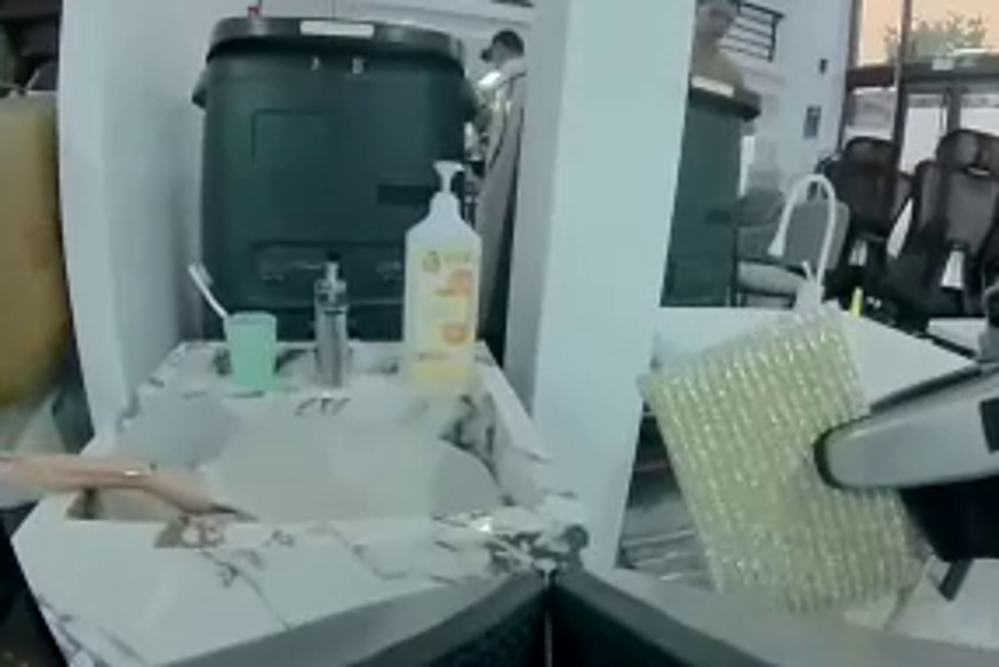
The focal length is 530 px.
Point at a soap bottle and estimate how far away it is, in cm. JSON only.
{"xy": [445, 249], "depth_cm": 67.6}
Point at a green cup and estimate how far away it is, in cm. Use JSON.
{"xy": [253, 333], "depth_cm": 65.2}
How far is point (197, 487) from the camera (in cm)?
41.7
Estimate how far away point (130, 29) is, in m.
0.797
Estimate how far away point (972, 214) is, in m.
1.946
